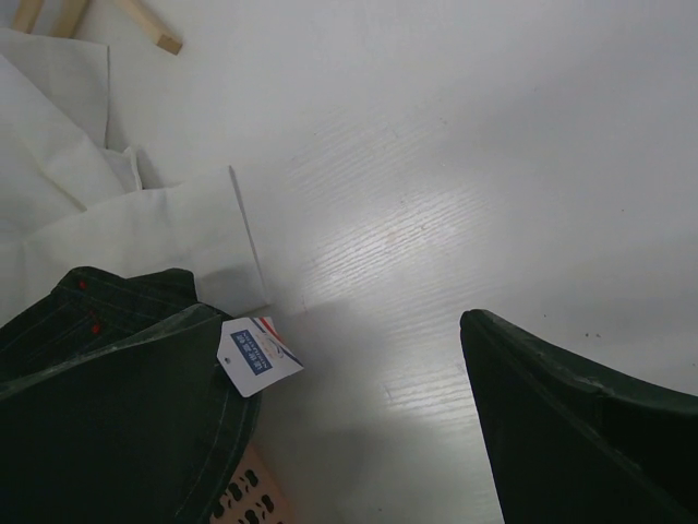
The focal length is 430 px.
[INFO] depth of the paper tag at (x=257, y=354): 0.259 m
[INFO] pixel (x=399, y=449) depth estimate: 0.307 m
[INFO] pixel (x=131, y=350)/pixel (x=333, y=50) farther from lens: pixel (x=333, y=50)
[INFO] pixel (x=305, y=180) distance from lens: 0.332 m
